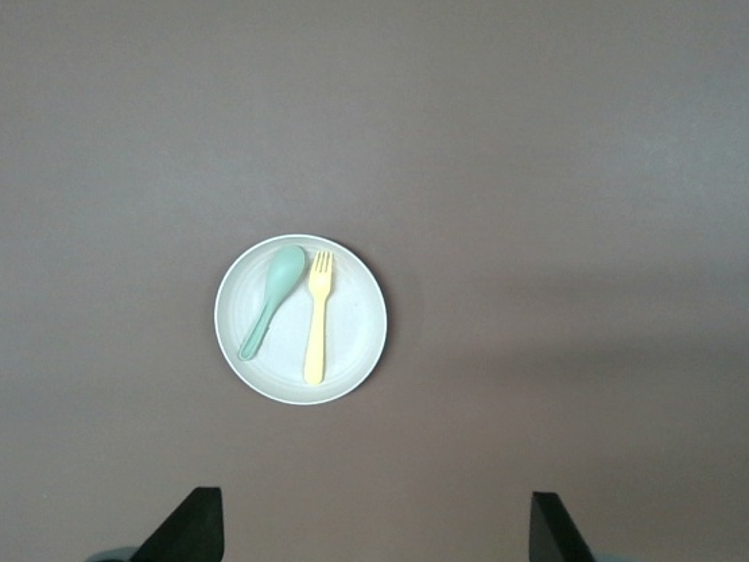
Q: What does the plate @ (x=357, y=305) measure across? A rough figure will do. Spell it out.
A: Twenty centimetres.
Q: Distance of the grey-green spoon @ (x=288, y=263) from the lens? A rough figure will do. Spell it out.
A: Fifty-nine centimetres.
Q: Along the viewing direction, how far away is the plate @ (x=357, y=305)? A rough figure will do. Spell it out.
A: Sixty-two centimetres.
